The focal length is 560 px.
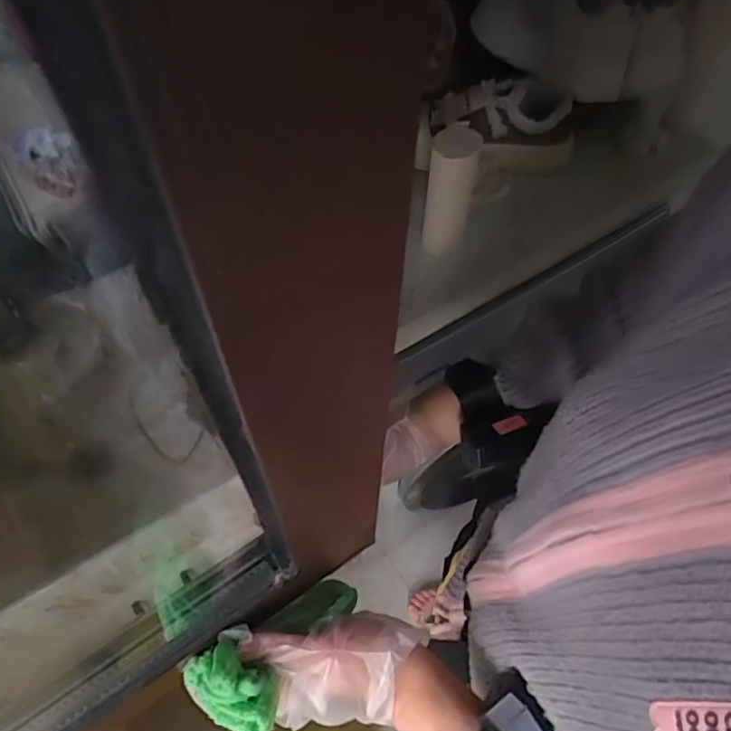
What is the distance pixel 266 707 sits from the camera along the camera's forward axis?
316 millimetres

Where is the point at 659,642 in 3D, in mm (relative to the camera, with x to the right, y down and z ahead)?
(114, 108, 221)

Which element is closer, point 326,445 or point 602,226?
point 326,445

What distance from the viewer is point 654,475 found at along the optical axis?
239mm

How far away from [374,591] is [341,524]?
1.120 meters

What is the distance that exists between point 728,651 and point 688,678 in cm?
2.0

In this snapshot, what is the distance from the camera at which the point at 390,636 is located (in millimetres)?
345

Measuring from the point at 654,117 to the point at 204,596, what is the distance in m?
0.891

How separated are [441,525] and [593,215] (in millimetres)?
893

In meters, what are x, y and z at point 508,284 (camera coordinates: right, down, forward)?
(0.182, -0.103, 0.718)

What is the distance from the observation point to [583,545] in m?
0.266

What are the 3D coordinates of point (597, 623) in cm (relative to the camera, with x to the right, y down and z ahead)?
(10.6, 11.8, 26.0)

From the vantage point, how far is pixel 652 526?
9.28 inches

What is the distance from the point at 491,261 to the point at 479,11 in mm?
420

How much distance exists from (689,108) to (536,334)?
67.0 cm

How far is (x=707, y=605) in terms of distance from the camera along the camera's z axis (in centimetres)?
20.4

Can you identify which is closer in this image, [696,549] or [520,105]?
[696,549]

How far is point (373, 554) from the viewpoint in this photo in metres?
1.428

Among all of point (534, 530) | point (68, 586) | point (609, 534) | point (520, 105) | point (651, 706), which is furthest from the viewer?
point (520, 105)

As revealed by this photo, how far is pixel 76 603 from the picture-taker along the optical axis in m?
0.620

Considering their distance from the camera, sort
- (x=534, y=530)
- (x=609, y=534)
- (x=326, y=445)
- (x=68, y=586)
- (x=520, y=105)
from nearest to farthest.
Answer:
(x=609, y=534), (x=534, y=530), (x=326, y=445), (x=68, y=586), (x=520, y=105)

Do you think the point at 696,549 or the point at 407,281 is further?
the point at 407,281

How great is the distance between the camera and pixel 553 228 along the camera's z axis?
74.9 centimetres
